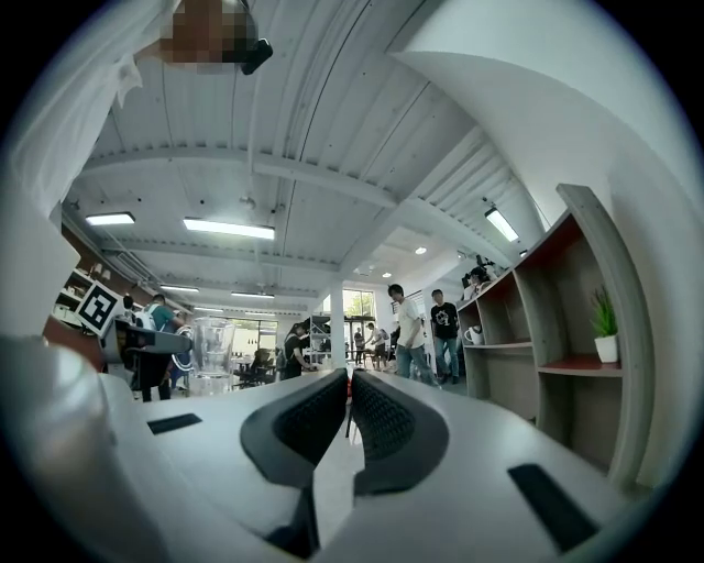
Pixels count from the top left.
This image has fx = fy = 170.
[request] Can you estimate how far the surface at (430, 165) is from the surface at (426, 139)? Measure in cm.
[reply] 27.7
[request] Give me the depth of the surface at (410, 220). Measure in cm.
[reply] 209.5
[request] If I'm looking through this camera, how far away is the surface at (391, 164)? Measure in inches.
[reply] 61.8
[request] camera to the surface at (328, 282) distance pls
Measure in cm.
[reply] 437.3
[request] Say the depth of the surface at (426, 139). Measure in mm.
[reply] 1260
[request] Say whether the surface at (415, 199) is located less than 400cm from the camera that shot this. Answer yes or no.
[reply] yes
